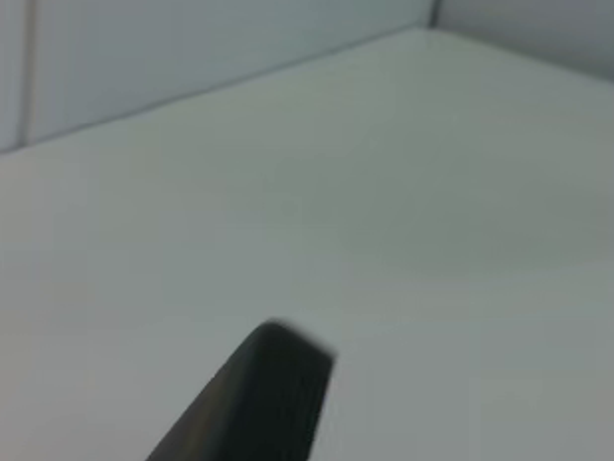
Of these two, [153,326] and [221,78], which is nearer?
[153,326]

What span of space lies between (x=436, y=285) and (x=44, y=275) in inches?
5.73

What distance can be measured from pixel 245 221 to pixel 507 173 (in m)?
0.160

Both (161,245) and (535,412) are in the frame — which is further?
(161,245)

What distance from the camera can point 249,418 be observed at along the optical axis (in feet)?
0.713

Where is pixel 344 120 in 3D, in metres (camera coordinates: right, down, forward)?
(0.019, -0.056, 0.616)

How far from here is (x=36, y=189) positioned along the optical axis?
47.3cm

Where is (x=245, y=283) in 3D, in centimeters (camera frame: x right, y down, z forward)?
(-2.2, 1.9, 43.3)

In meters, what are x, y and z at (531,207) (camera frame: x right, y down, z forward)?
(0.102, -0.010, 0.549)

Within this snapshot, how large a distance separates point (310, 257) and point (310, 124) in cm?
15.2

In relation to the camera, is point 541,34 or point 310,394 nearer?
point 310,394

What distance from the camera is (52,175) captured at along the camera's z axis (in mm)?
489

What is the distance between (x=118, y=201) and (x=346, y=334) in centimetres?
11.9

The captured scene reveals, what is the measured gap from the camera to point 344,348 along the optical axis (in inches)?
15.83

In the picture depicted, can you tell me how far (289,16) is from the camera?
0.665 m

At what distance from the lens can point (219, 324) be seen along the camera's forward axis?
1.317ft

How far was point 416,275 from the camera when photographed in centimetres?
46.3

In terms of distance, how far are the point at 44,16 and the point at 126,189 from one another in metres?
0.077

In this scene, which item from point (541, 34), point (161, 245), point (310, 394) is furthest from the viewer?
point (541, 34)

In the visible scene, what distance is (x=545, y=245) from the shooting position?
1.675 ft

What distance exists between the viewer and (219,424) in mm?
215

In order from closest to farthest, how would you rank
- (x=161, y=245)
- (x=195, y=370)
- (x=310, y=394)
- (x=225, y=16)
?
(x=310, y=394) < (x=195, y=370) < (x=161, y=245) < (x=225, y=16)

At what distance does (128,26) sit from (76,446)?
25.8cm
